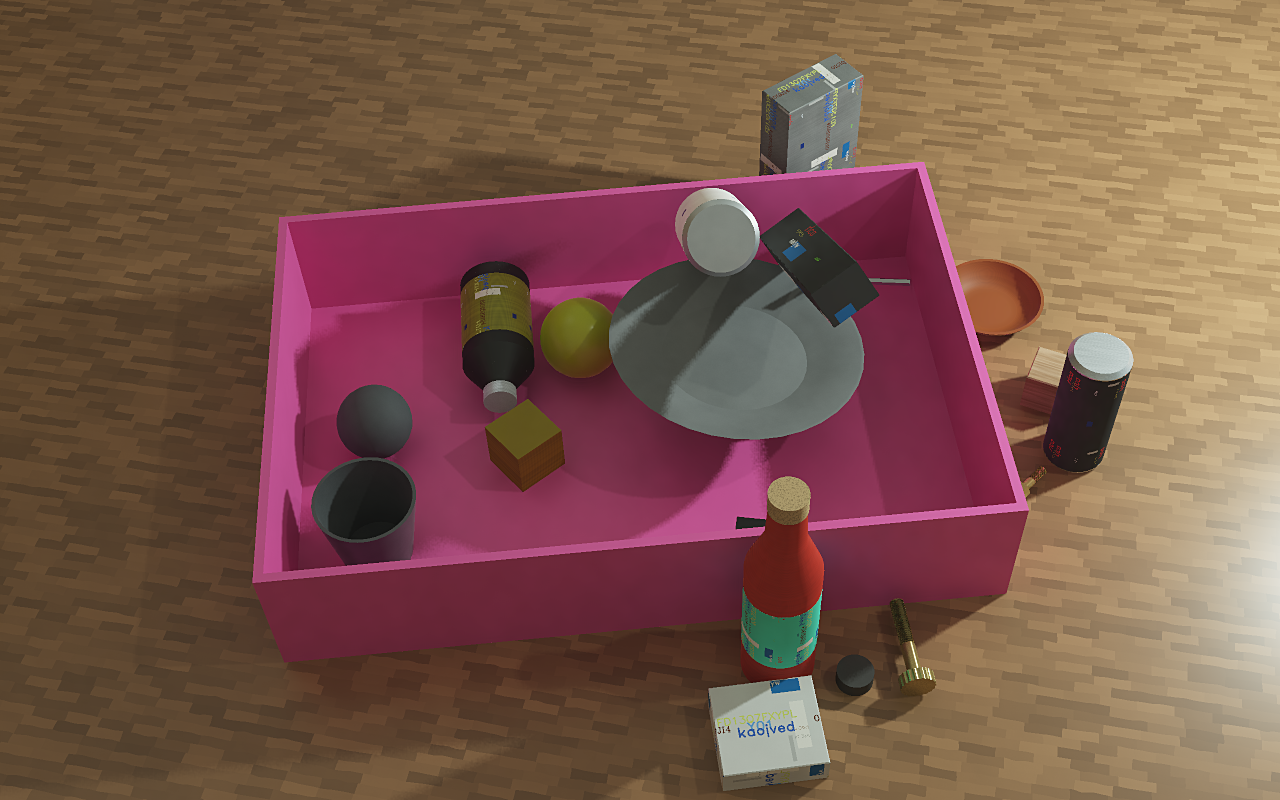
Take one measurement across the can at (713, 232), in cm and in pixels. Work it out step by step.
True size: about 6.4 cm
Edge pixels: (683, 248), (751, 214)
Size in the image = sqrt((751 - 683)^2 + (248 - 214)^2) = 76 px
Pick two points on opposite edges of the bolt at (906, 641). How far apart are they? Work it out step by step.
True size: about 8.4 cm
Edge pixels: (896, 598), (920, 695)
Size in the image = sqrt((920 - 896)^2 + (695 - 598)^2) = 100 px
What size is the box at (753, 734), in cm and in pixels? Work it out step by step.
True size: about 8.3 cm
Edge pixels: (714, 739), (821, 726)
Size in the image = sqrt((821 - 714)^2 + (739 - 726)^2) = 108 px
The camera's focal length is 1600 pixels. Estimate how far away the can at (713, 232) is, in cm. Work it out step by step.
Distance = focal length * true size / size in the image = 1600 * 6.4 / 76 = 134.7 cm
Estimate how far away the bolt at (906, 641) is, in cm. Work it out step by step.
Distance = focal length * true size / size in the image = 1600 * 8.4 / 100 = 134.4 cm
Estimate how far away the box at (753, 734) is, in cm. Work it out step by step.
Distance = focal length * true size / size in the image = 1600 * 8.3 / 108 = 123.0 cm
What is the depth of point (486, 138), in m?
1.71
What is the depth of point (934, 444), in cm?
143.1
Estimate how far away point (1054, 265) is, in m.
1.57
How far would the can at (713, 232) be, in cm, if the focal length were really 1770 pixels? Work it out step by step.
Distance = focal length * true size / size in the image = 1770 * 6.4 / 76 = 149.1 cm
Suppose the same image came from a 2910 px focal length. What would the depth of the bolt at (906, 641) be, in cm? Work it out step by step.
Distance = focal length * true size / size in the image = 2910 * 8.4 / 100 = 244.4 cm
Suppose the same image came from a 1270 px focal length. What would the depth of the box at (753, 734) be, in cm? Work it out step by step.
Distance = focal length * true size / size in the image = 1270 * 8.3 / 108 = 97.6 cm
